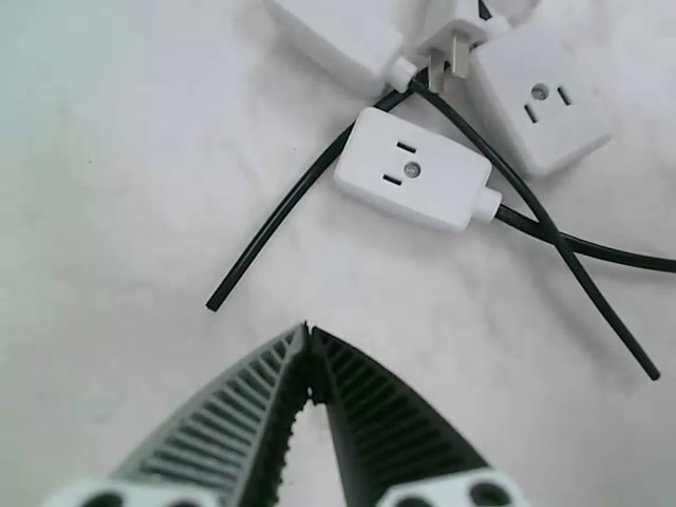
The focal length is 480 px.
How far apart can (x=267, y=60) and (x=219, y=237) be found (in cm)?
6.5

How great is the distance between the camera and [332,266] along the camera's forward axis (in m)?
0.17

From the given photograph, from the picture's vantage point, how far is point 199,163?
174 millimetres

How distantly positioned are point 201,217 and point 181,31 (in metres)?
0.07

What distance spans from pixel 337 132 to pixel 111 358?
118 mm

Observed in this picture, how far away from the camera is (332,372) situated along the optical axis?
11.6cm

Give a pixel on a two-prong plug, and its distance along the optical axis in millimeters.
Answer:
(454, 37), 150 millimeters

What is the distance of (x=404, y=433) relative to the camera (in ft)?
0.31

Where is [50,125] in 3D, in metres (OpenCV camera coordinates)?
(-0.103, -0.046, 0.179)

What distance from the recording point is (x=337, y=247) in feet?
0.56

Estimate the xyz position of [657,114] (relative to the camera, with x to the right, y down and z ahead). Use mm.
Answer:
(108, -44, 157)

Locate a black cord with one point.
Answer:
(592, 254)

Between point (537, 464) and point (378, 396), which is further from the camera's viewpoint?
point (537, 464)

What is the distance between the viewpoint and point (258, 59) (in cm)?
17.0

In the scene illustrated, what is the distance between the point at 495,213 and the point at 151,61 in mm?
132

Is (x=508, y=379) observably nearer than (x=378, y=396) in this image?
No

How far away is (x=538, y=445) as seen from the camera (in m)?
0.17

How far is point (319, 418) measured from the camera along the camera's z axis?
0.17 m
